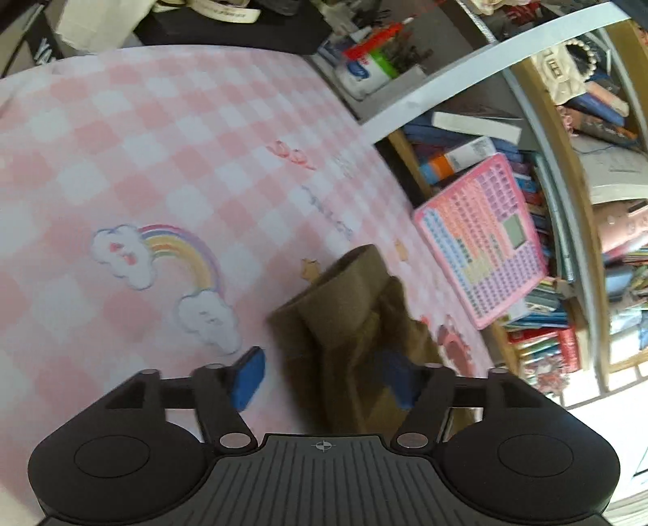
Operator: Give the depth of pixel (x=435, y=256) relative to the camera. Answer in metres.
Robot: 0.504 m.
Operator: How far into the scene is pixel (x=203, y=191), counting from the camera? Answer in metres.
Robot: 0.183 m.
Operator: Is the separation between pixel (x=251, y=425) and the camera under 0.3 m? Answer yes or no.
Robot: Yes.
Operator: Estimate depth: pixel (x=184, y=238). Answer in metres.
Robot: 0.161 m.
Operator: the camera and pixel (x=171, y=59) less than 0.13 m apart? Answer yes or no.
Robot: No.
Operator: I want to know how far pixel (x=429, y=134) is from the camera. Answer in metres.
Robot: 0.502 m.
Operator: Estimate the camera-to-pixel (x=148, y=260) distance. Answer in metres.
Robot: 0.140 m.
